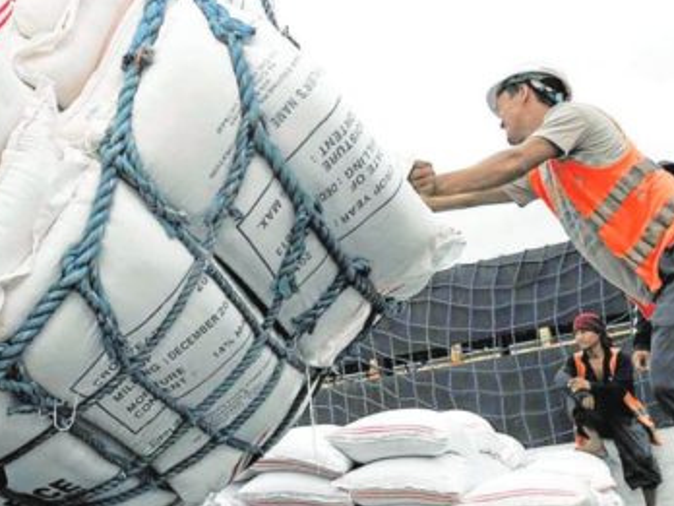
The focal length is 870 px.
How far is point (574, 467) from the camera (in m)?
3.42
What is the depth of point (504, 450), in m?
3.94
